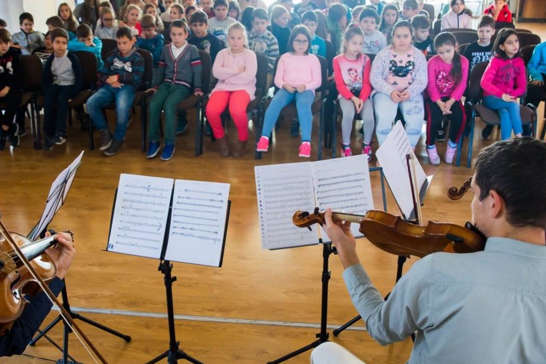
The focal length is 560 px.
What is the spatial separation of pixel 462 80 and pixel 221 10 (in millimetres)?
2850

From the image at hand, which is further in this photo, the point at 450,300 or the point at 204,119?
the point at 204,119

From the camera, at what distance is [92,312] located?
2719 mm

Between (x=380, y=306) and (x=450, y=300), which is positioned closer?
(x=450, y=300)

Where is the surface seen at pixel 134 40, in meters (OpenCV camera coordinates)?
(-1.28, -1.30, 5.20)

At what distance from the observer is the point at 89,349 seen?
4.32 ft

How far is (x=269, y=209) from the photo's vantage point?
206cm

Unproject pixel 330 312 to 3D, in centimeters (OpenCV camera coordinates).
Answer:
(28, 64, 277)

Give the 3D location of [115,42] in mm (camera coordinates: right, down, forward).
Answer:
(-1501, -1323, 5348)

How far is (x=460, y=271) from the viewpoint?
1234mm

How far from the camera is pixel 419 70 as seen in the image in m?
4.59

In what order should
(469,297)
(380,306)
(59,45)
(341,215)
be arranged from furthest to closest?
1. (59,45)
2. (341,215)
3. (380,306)
4. (469,297)

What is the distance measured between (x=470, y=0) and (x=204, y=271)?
11400 millimetres

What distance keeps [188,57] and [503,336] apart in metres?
4.06

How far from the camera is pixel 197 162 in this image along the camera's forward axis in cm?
465

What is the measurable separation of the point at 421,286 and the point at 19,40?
5.80 meters

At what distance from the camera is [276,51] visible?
5528mm

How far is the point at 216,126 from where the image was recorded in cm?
475

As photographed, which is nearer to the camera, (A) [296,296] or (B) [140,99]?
(A) [296,296]

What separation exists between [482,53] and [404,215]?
3.48 meters

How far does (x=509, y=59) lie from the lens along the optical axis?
4623mm

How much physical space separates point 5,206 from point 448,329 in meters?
3.35

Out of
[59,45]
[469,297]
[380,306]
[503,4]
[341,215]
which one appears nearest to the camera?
[469,297]
